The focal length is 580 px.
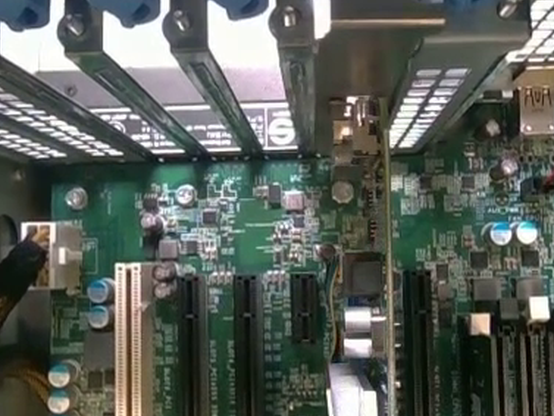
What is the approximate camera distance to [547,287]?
206 millimetres

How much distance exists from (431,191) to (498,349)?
61mm

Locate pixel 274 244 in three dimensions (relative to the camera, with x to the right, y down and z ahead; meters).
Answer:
(-0.001, 0.014, 0.216)

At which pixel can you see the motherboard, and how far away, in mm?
[221,208], 219 mm

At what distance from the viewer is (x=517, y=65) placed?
17.8 centimetres

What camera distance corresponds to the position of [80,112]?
0.510 ft

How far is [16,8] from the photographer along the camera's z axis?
10.4 centimetres

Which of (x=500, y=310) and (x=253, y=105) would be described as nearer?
(x=500, y=310)

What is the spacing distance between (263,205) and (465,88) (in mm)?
100

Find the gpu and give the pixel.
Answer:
(366, 302)

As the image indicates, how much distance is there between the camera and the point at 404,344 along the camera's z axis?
8.08 inches

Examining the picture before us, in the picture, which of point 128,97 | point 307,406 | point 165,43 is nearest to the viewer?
point 165,43

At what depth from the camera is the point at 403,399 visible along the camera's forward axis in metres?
0.203

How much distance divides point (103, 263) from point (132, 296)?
2.4 cm

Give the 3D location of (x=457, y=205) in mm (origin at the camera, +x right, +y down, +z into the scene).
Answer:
(67, -1, 212)

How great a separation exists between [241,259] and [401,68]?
0.366ft

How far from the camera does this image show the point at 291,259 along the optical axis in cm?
21.4

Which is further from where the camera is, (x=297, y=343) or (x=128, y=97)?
(x=297, y=343)

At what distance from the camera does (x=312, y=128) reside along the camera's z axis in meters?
0.178
